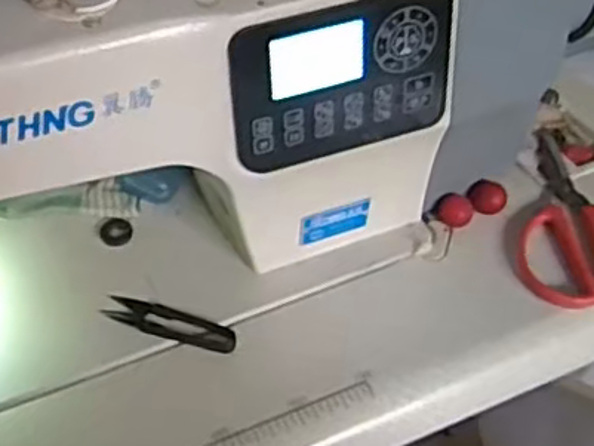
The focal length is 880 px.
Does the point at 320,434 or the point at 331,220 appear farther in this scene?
the point at 331,220

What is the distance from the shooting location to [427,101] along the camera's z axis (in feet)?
1.919

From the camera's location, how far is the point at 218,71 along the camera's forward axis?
511 mm

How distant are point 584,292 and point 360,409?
7.43 inches

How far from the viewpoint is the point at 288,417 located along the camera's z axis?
22.50 inches

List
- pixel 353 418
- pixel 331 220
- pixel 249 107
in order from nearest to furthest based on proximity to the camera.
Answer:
pixel 249 107 < pixel 353 418 < pixel 331 220

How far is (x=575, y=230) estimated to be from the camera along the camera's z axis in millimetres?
685

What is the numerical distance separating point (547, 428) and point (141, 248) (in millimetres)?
505

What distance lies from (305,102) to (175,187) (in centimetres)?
19.3

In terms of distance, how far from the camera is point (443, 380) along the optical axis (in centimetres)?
60.7

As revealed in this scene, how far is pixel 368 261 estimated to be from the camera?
0.673m

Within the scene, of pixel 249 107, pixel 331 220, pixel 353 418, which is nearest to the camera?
pixel 249 107

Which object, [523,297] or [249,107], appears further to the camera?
[523,297]

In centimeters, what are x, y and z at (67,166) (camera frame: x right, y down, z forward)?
(-13.5, -3.3, 51.1)

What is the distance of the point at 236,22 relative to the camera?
0.498 m

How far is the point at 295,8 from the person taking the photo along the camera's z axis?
504 mm

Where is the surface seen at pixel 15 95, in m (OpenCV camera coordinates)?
(-0.153, -0.069, 0.468)

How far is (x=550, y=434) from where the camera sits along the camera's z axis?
3.096 ft

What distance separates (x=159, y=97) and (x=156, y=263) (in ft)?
0.621

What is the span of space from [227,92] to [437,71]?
0.478 ft

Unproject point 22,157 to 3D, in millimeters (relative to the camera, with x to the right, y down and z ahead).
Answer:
(-157, -38, 496)

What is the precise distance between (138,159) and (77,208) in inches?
6.99

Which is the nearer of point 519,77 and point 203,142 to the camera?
point 203,142
